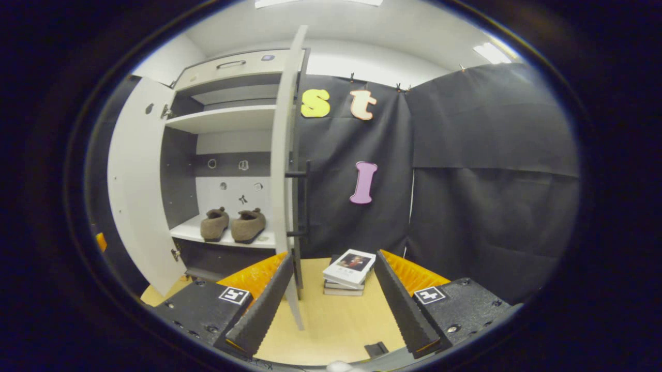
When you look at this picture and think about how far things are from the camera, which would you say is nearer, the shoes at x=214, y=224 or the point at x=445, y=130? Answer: The shoes at x=214, y=224
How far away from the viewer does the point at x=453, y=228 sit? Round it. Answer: 71 centimetres
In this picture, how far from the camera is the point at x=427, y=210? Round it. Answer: 91 centimetres
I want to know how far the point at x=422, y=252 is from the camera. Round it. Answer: 92 centimetres
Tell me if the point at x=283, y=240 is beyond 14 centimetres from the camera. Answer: Yes
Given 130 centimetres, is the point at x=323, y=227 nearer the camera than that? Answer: Yes
